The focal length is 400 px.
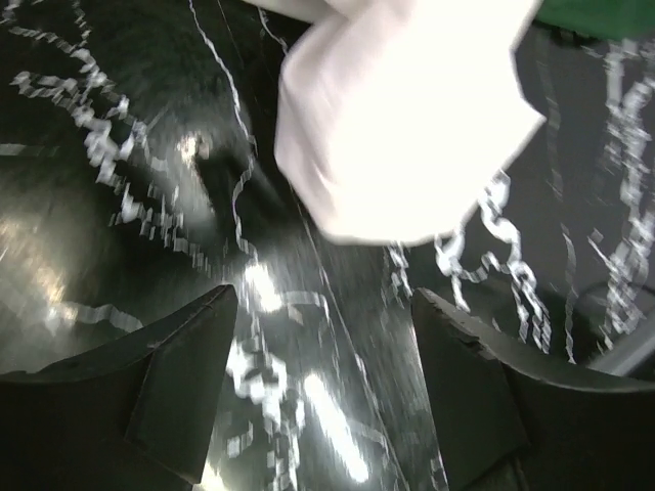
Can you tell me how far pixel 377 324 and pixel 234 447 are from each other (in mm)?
99

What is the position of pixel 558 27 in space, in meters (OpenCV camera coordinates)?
(0.132, -0.128, 0.227)

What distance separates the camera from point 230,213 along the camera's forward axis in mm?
173

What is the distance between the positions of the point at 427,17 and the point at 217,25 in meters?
0.079

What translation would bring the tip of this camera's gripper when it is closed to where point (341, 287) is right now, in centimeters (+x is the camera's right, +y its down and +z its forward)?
(0.8, 0.1, 5.9)

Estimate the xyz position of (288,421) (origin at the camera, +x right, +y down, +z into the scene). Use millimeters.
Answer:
(-22, 94, 217)

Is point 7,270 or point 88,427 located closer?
point 88,427

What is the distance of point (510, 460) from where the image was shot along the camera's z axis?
73 millimetres

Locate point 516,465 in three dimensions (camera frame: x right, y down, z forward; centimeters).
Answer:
(3.4, 3.9, 7.1)

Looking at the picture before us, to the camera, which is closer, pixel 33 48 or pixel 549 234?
pixel 33 48

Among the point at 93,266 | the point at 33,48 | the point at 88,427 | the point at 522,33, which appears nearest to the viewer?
the point at 88,427

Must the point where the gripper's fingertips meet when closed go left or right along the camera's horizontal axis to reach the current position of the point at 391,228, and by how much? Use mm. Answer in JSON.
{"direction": "right", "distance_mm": 29}

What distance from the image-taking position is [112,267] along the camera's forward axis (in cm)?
15.7

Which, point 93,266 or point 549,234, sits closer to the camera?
point 93,266

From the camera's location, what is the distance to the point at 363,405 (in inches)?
9.39

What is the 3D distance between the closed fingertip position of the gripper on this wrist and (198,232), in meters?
0.063

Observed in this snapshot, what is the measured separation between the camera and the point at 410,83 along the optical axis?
0.136 m

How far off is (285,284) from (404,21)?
121 millimetres

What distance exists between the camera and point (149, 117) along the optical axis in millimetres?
149

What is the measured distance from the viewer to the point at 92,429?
0.201ft

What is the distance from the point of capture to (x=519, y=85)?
0.225m

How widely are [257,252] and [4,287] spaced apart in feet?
0.310

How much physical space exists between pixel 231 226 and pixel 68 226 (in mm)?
61

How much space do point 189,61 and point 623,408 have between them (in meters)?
0.163

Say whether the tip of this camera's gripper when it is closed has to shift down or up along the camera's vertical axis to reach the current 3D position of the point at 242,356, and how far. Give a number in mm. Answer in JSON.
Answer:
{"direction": "down", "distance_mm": 33}

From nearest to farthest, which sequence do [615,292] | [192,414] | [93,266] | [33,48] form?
1. [192,414]
2. [33,48]
3. [93,266]
4. [615,292]

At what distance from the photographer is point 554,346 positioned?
1.029ft
